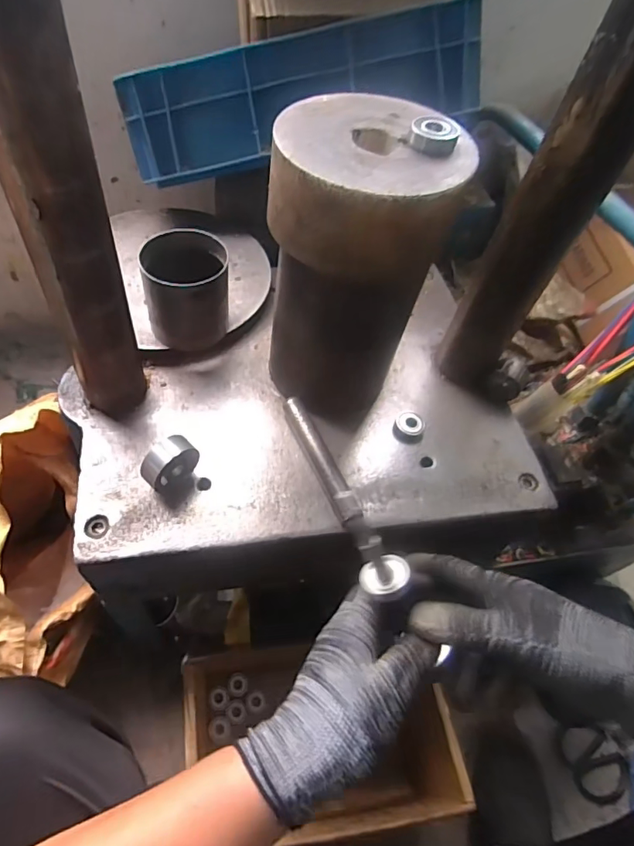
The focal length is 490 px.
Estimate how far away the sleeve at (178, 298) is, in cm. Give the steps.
Edge pixels: (183, 228), (183, 352)
Real span ≈ 13.3 cm
Span in pixels = 352 - 228 = 124 px
Depth = focal length × real span / span in pixels = 490 × 13.3 / 124 = 52.6 cm
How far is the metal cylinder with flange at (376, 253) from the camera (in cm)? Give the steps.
Edge pixels: (405, 99), (286, 398)
Real span ≈ 29.9 cm
Span in pixels = √((405 - 286)² + (398 - 99)²) = 322 px
Depth = focal length × real span / span in pixels = 490 × 29.9 / 322 = 45.5 cm
